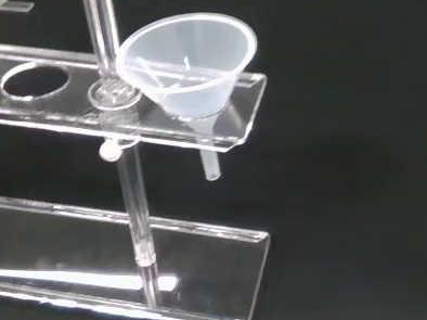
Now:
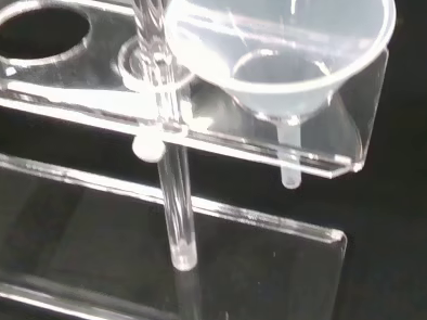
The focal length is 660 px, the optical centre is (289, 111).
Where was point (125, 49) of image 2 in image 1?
[92, 87]
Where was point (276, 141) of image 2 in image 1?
[194, 131]
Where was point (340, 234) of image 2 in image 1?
[265, 234]
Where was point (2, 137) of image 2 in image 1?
[2, 186]
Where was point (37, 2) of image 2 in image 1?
[33, 64]
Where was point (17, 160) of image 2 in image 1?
[15, 200]
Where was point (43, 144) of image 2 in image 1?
[34, 189]
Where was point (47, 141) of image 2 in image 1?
[37, 187]
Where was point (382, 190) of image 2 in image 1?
[298, 203]
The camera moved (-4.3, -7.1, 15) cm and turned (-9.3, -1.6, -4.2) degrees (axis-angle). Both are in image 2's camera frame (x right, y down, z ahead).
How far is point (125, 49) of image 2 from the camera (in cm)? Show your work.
In image 1: (92, 87)
Lens distortion: small
Corrected for the turn = (92, 87) rotated by (9.3, 1.6, 4.2) degrees = (114, -35)
Shift in y = -35 − 49 = -84 px
Pixels from centre = -35 − 111 = -146 px
Depth = (focal length × move down − pixels from centre × move ahead) / shift = (660 × (-7.1) − (-146) × 15) / (-84) = (-4686 − (-2190)) / (-84) = -2496 / (-84) = 29.7 cm
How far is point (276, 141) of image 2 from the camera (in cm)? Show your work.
In image 1: (194, 131)
Lens distortion: small
Corrected for the turn = (194, 131) rotated by (9.3, 1.6, 4.2) degrees = (215, 17)
Shift in y = 17 − 141 = -124 px
Pixels from centre = 17 − 111 = -94 px
Depth = (focal length × move down − pixels from centre × move ahead) / shift = (660 × (-7.1) − (-94) × 15) / (-124) = (-4686 − (-1410)) / (-124) = -3276 / (-124) = 26.4 cm
